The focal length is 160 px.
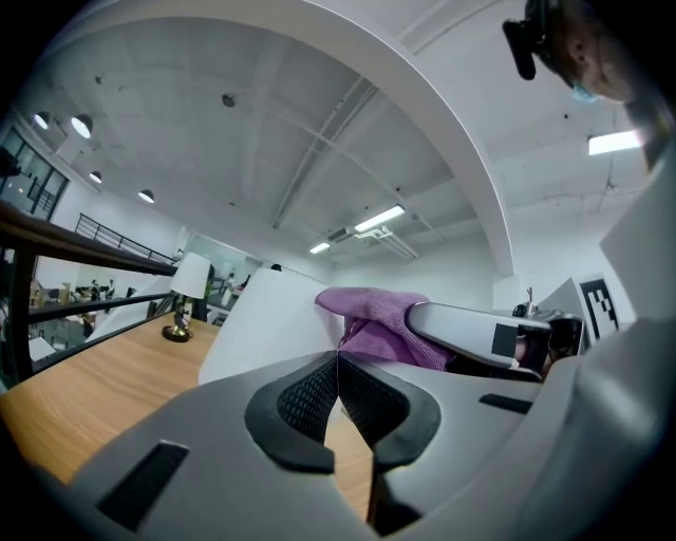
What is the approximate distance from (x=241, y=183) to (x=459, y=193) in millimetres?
5233

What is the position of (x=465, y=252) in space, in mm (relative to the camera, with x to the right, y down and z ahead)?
(2622, -429, 2724)

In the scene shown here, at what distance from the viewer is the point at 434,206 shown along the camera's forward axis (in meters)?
2.669

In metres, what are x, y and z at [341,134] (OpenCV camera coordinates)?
(0.076, -2.028, 1.904)

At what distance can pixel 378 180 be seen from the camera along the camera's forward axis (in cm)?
220.6

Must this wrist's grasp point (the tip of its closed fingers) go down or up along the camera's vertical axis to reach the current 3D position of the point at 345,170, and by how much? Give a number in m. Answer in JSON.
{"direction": "up", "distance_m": 1.981}

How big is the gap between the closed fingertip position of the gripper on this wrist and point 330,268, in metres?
6.794

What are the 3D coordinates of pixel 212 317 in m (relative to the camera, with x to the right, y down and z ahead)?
(-2.618, 0.944, 2.823)

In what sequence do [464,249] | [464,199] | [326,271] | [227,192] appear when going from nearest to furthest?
[464,199] → [464,249] → [227,192] → [326,271]

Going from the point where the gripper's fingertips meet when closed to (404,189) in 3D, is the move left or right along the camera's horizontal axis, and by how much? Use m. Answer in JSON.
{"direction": "right", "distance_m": 1.253}

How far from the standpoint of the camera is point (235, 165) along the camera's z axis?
10.345 feet

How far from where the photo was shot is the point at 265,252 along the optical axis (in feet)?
19.002

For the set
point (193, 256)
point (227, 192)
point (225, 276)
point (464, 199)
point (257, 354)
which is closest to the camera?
point (257, 354)

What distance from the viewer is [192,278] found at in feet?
1.758

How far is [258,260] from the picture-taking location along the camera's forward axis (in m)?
5.823

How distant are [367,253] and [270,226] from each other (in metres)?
3.797

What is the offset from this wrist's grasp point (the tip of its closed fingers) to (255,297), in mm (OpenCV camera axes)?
(-104, -24, 66)

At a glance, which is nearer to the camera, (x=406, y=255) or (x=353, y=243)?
(x=406, y=255)

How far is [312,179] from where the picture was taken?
294.0 cm

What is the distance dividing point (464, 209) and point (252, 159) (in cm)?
448.6

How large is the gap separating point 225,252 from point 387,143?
19.904 ft

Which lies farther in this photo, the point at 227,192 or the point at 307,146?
the point at 227,192

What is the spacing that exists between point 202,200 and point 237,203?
1.323 metres

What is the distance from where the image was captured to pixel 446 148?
2.407ft

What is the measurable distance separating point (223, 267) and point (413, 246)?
20.976ft

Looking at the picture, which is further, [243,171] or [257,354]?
[243,171]

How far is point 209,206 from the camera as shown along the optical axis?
4.588m
